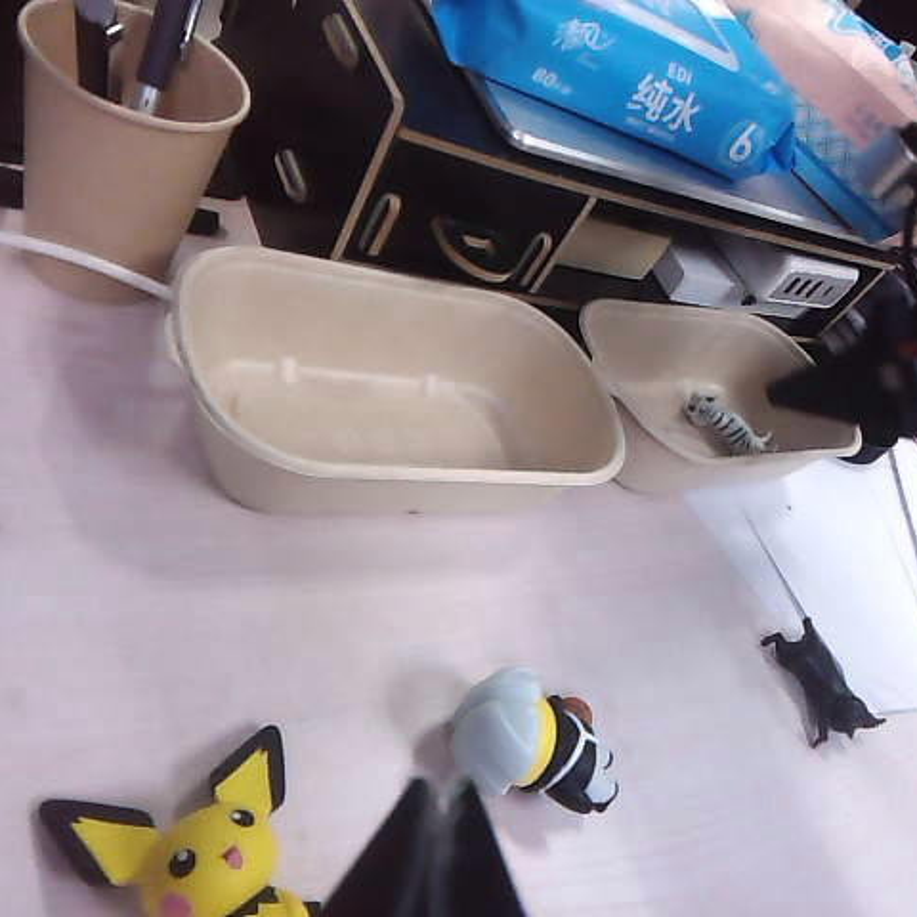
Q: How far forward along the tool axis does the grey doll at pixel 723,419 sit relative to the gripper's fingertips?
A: 0.390m ahead.
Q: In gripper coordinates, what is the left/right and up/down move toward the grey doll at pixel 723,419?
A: Move the gripper 0.117m to the right and 0.144m down.
